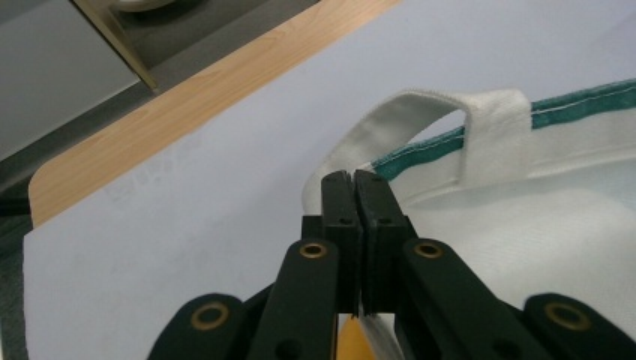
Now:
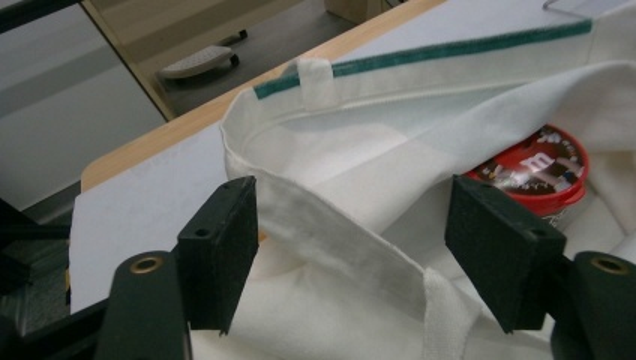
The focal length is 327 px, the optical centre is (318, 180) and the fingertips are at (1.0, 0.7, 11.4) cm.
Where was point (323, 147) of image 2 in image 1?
[472, 229]
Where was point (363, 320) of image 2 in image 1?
out of view
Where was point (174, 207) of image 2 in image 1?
[185, 265]
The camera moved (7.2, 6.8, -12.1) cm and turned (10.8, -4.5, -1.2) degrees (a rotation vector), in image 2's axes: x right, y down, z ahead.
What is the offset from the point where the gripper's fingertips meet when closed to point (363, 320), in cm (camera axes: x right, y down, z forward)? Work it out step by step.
In image 1: out of view, so can't triangulate
Estimated depth ≈ 17.5 cm
Right of the camera = (x - centre x) × depth / focal length = (363 - 318) × 17.5 / 327 = 2.4 cm
Down from the camera = (y - centre y) × depth / focal length = (320 - 180) × 17.5 / 327 = 7.5 cm
Offset = (right, down, depth) - fingertips = (2.4, 7.5, 17.5) - (1.0, 0.7, 11.4) = (1.4, 6.8, 6.1) cm
Would closing now pinch that exact spot? no
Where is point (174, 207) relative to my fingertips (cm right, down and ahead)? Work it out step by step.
In image 1: (185, 265)
Lens distortion: small
Corrected for the turn = (185, 265) rotated by (-10.8, 4.5, 1.2) degrees = (204, 329)
Disparity in y = 329 - 207 = 122 px
Pixels from centre = 329 - 180 = 149 px
Depth = (focal length × move down - pixels from centre × move ahead) / disparity = (327 × 6.8 - 149 × (-12.1)) / 122 = (2223.6 - (-1802.9)) / 122 = 4026.5 / 122 = 33.0 cm
Right of the camera = (x - centre x) × depth / focal length = (174 - 318) × 33.0 / 327 = -14.5 cm
Down from the camera = (y - centre y) × depth / focal length = (207 - 180) × 33.0 / 327 = 2.7 cm
Offset = (right, down, depth) - fingertips = (-14.5, 2.7, 33.0) - (1.0, 0.7, 11.4) = (-15.5, 2.0, 21.6) cm
Would closing now pinch that exact spot? no
